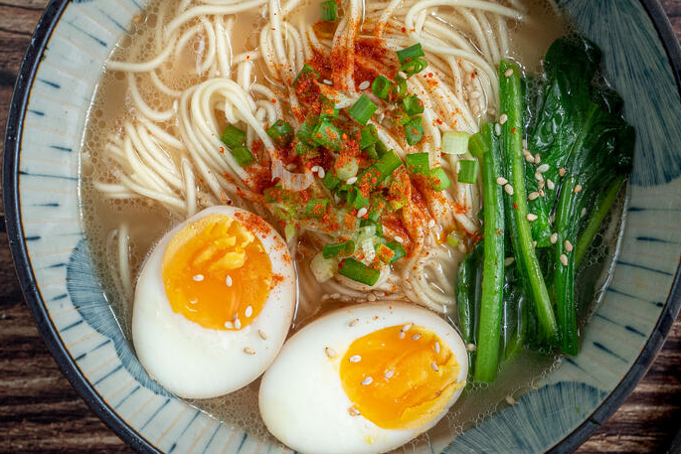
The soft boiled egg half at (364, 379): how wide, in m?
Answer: 0.040 metres
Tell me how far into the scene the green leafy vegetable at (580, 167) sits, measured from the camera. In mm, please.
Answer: 276 millimetres
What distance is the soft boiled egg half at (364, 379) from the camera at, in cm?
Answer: 26.7 centimetres
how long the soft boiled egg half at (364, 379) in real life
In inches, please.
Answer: 2.3 inches
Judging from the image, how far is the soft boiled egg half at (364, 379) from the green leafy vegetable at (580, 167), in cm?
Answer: 8.3 centimetres
